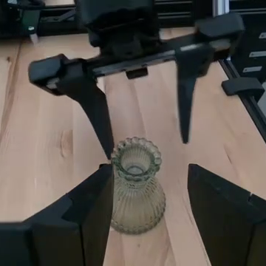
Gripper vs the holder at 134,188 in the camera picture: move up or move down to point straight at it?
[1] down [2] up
1
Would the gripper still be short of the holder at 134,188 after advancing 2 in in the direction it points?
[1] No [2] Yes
2
